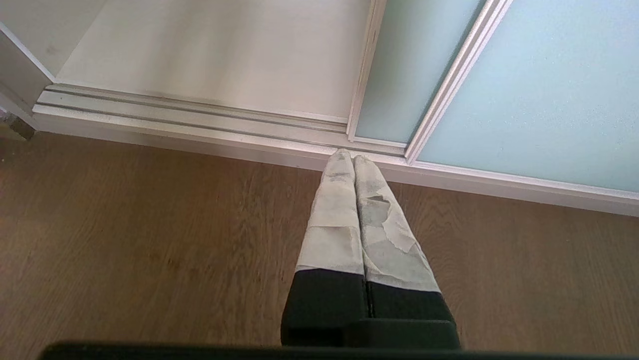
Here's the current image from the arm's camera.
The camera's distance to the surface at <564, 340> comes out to 65 cm.
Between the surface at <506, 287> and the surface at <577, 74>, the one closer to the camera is the surface at <577, 74>.
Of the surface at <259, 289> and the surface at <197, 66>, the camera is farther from the surface at <197, 66>.
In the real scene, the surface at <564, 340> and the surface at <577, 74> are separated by 54 cm, point to point.
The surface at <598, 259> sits 73 cm from the camera.
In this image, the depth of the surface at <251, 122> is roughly 73 cm.
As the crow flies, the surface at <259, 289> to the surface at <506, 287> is 53 cm.
